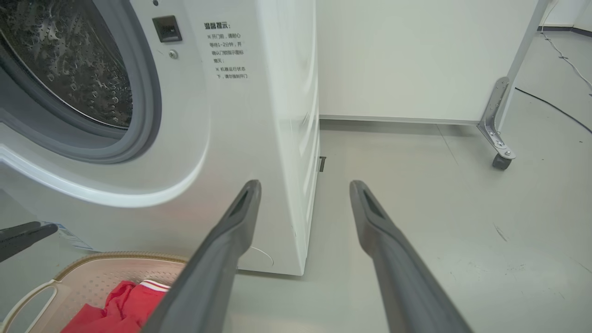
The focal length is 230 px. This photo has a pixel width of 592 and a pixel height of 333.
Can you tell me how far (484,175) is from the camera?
0.663 metres

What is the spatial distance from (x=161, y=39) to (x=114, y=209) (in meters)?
0.312

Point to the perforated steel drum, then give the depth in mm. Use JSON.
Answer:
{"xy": [69, 69], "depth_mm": 440}

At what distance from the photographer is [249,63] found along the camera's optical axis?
0.189 m

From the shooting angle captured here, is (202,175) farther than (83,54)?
No

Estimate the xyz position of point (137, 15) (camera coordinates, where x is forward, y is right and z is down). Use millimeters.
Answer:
(192, -138, -131)

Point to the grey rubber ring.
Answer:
(148,120)

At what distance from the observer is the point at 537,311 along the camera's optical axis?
15.07 inches

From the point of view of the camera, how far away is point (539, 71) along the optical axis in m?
1.229

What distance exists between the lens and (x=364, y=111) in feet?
2.653

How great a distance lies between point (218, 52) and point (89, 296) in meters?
0.489

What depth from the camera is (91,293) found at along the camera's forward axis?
38.9 cm

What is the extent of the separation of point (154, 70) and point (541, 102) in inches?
58.50

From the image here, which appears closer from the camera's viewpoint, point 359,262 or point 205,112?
point 205,112

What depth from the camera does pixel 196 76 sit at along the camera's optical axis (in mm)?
218

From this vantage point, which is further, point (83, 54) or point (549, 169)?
point (549, 169)

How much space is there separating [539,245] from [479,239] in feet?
0.417

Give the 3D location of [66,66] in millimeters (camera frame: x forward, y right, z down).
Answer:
(433, -458, -197)

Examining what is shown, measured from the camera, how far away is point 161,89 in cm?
23.6
